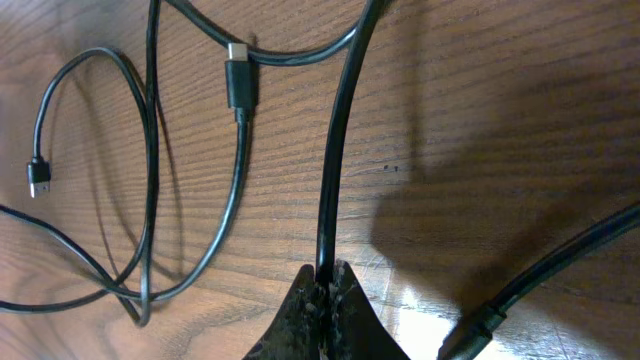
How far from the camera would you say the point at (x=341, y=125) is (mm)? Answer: Looking through the camera, the point at (x=341, y=125) is about 96 millimetres away.
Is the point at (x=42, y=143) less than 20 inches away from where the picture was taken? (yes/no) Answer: Yes.
